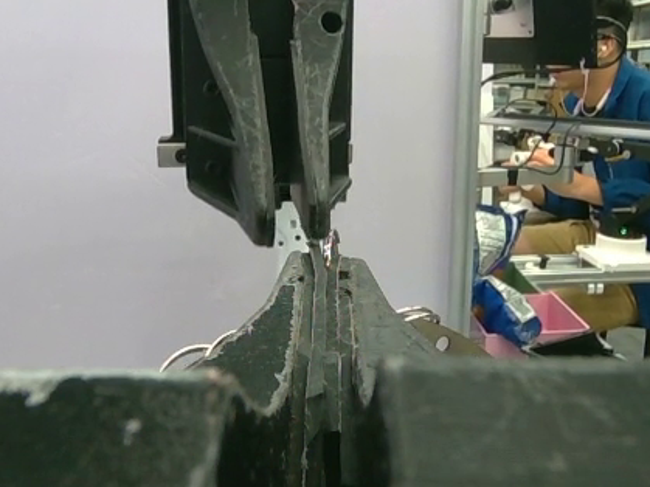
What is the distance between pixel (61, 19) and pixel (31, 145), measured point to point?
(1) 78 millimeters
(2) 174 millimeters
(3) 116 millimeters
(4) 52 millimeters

2

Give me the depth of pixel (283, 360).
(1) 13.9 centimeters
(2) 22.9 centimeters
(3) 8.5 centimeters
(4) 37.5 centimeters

3

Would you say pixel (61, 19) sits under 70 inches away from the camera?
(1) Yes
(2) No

1

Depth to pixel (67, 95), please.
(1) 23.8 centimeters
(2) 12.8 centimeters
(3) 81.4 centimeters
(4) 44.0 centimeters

3

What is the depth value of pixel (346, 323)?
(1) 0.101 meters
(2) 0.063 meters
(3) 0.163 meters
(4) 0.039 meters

1

